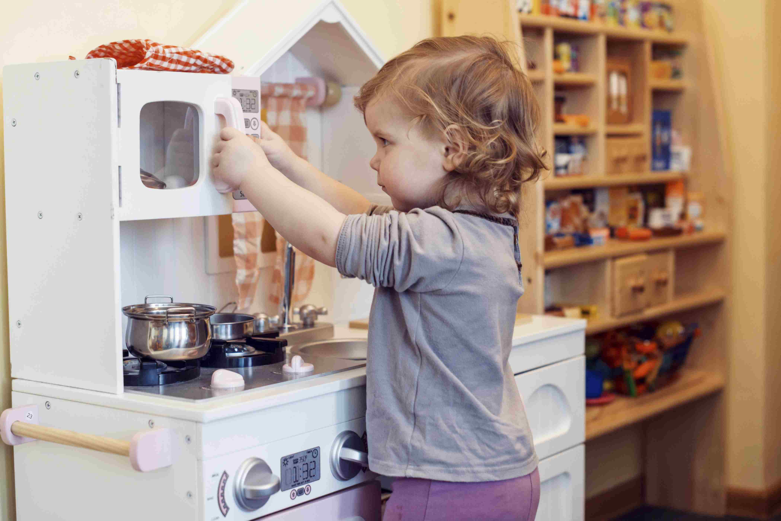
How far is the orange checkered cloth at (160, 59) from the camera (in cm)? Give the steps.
Edge pixels: (87, 53), (231, 60)
True span ≈ 20.3 cm
Span in the image = sqrt((231 - 87)^2 + (60 - 53)^2) = 144 px
Focal length ≈ 850 px
Distance from the camera = focal length * true span / span in the image = 850 * 20.3 / 144 = 119.8 cm
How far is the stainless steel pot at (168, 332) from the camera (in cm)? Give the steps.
Edge pixels: (122, 311), (215, 311)
True span ≈ 12.6 cm
Span in the image = 215 - 122 = 93 px
Distance from the camera = focal length * true span / span in the image = 850 * 12.6 / 93 = 115.2 cm
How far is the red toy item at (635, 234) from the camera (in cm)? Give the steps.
Edge pixels: (614, 232), (652, 234)
True span ≈ 12.0 cm
Span in the image = sqrt((652 - 614)^2 + (234 - 232)^2) = 38 px
Distance from the camera = focal length * true span / span in the image = 850 * 12.0 / 38 = 268.4 cm
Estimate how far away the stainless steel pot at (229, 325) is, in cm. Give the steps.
Edge pixels: (211, 326), (253, 326)
True span ≈ 6.8 cm
Span in the image = 253 - 211 = 42 px
Distance from the camera = focal length * true span / span in the image = 850 * 6.8 / 42 = 137.6 cm
